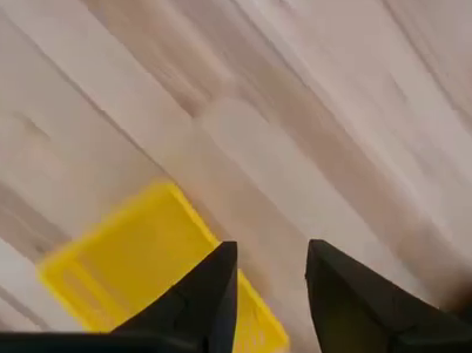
**Question:** Lining up with the lone yellow basket at (133, 266) — what's the left/right and up/down move for the gripper?
**Answer:** 4 inches left, 5 inches down.

**Question:** Is the lone yellow basket at (133, 266) beyond where the jaws end up after a 3 inches advance along their pointing direction?
**Answer:** Yes.

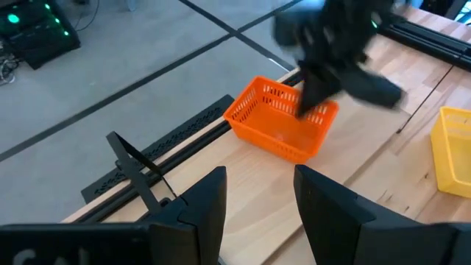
**Question:** Is the red-orange basket at (280, 121) beyond where the jaws end up after a 8 inches advance along their pointing direction?
**Answer:** Yes.

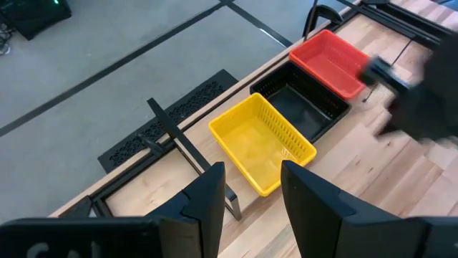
**Question:** Is the yellow basket at (261, 146) beyond where the jaws end up after a 27 inches advance along their pointing direction?
**Answer:** No.

